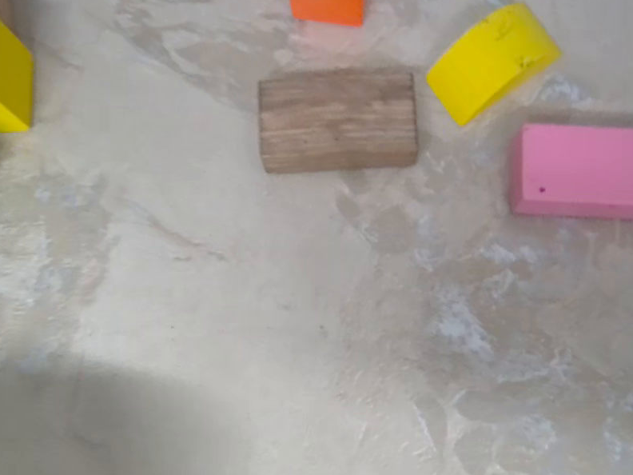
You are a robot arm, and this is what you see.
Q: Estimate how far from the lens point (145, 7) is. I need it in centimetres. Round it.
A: 25
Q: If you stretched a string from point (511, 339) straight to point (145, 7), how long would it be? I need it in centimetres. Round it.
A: 20
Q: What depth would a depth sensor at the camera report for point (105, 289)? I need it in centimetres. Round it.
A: 22
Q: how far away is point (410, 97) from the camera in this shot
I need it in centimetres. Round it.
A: 21
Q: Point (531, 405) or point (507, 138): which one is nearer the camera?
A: point (531, 405)
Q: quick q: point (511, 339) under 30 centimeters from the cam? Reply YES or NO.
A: YES.
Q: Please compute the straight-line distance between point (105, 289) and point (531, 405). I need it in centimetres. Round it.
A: 17
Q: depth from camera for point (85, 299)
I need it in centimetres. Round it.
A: 21
